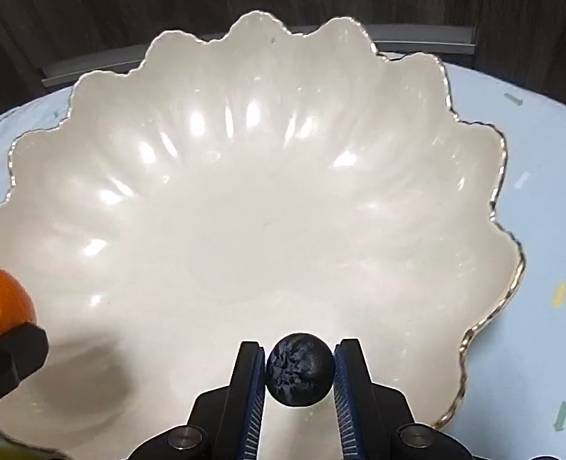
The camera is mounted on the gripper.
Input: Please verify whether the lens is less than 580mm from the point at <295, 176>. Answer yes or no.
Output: Yes.
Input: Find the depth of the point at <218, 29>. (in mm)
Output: From where the picture was taken, the point at <218, 29> is about 476mm away.
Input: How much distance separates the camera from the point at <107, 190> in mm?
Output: The camera is separated from the point at <107, 190> by 279mm.
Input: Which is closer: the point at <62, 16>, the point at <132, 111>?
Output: Between the point at <62, 16> and the point at <132, 111>, the one closer to the camera is the point at <132, 111>.
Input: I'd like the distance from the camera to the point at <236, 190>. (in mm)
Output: In this image, the depth of the point at <236, 190> is roughly 277mm.
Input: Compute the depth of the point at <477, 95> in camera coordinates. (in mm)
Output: The camera sees the point at <477, 95> at a depth of 282mm.
